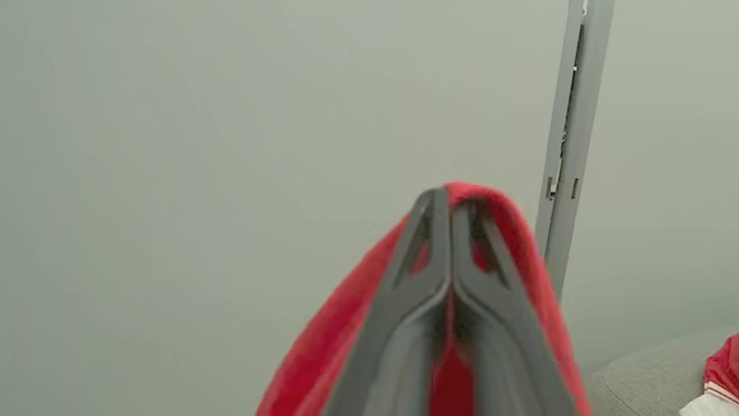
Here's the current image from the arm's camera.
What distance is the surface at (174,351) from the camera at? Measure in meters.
0.644
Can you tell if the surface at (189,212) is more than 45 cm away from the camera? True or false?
True.
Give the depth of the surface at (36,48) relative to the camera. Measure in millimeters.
503
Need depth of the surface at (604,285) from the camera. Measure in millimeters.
872
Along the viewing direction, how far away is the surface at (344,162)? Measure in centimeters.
65.5
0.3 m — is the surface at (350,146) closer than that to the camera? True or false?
False.
